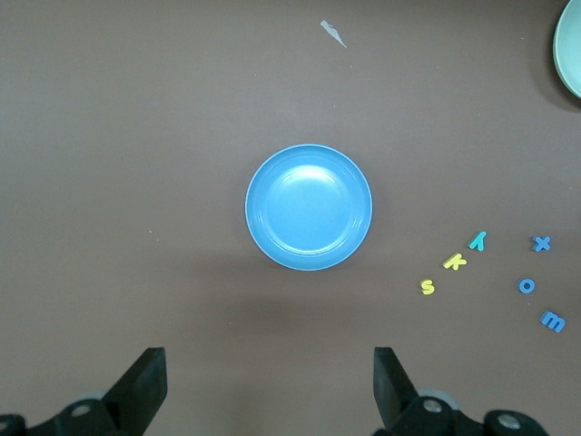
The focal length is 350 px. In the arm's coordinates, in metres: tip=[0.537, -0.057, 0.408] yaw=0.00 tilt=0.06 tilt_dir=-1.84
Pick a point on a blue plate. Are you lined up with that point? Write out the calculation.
Blue plate: at (310, 208)
Where the gripper would land: (290, 224)
Offset right in the picture ≈ 0.031 m
Offset up in the picture ≈ 0.026 m
Picture right, in the arm's axes = (cos(yaw), sin(yaw)) = (cos(0.00), sin(0.00)) = (1.000, 0.000)
Picture up, in the arm's axes = (-sin(yaw), cos(yaw)) = (0.000, 1.000)
Move = offset right · picture right + offset up · picture up = 0.031 · (1.000, 0.000) + 0.026 · (0.000, 1.000) = (0.031, 0.026) m
New position = tip + move = (0.537, -0.057) + (0.031, 0.026) = (0.568, -0.031) m
Distance to move = √(0.031² + 0.026²) = 0.040 m
Lined up (within 0.02 m)? 0.040 ≥ 0.02, so no
